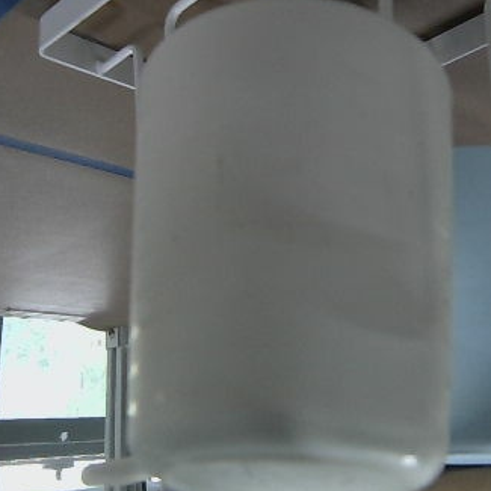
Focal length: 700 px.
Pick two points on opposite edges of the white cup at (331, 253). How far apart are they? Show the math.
True span ≈ 6.1 cm
Edges: (135, 249), (450, 256)
Span in pixels = √((450 - 135)² + (256 - 249)²) = 315 px
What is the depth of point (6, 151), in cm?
36.2
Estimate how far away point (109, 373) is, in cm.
78.1
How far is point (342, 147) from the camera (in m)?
0.12
